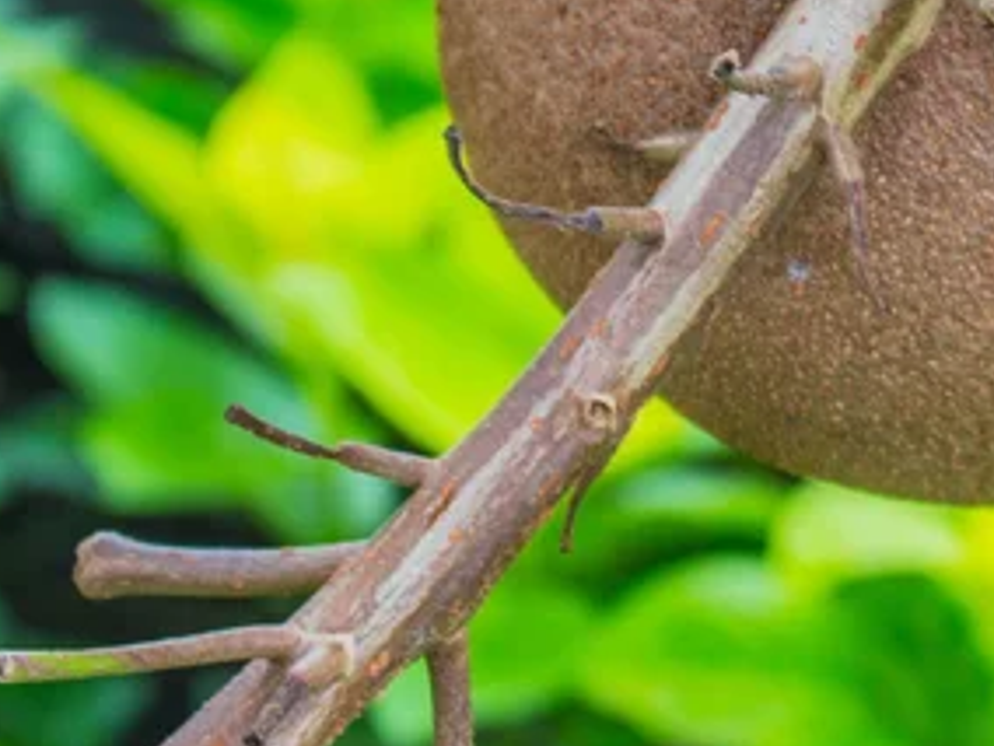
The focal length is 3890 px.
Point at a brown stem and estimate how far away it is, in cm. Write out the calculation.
Position in the image: (204, 569)
Endpoints: (78, 569), (358, 548)
Size in pixels = √((358 - 78)² + (569 - 548)²) = 281 px
True size ≈ 3.8 cm
Distance from the camera = focal length · true size / size in pixels = 3890 · 3.8 / 281 = 52.6 cm
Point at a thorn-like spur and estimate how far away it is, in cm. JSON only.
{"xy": [183, 656], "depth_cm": 51.7}
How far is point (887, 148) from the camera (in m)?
0.651
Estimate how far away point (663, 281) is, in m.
0.554
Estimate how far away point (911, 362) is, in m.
0.664
